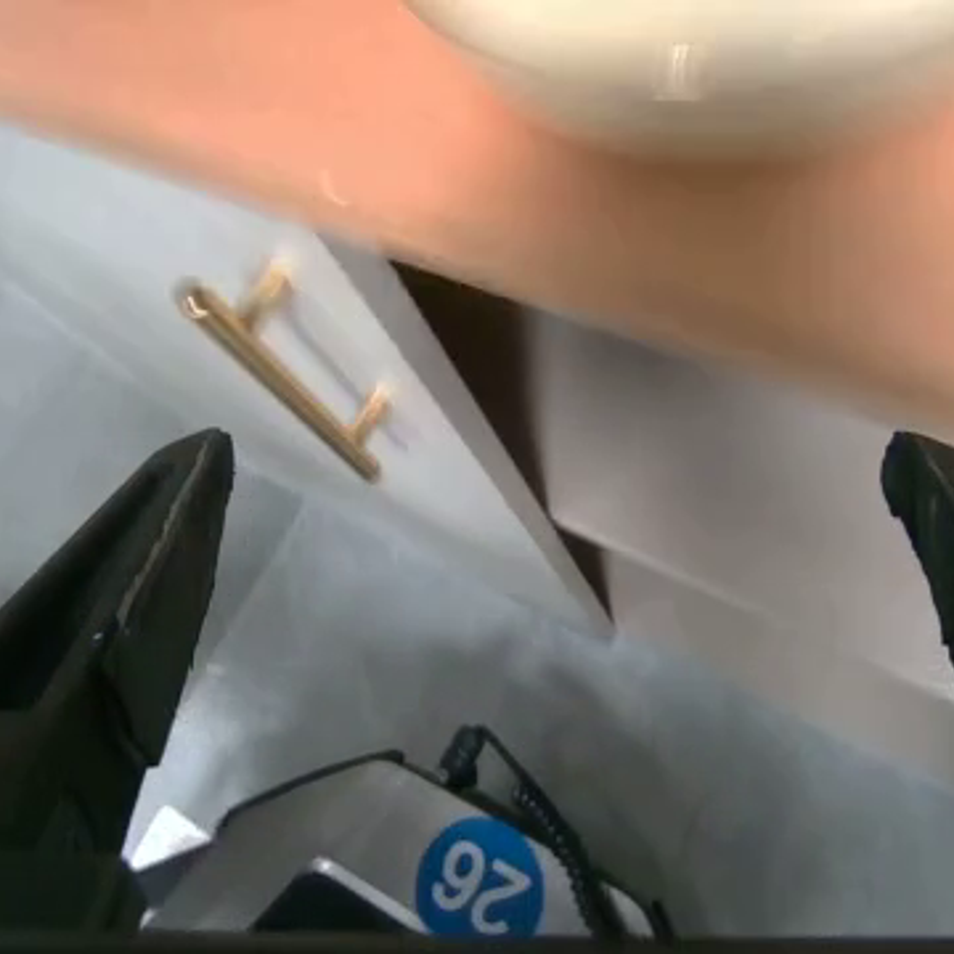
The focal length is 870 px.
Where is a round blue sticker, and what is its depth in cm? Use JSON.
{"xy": [478, 878], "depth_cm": 66.7}
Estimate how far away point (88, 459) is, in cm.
74.3
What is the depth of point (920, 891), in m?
0.74
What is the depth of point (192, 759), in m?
0.99
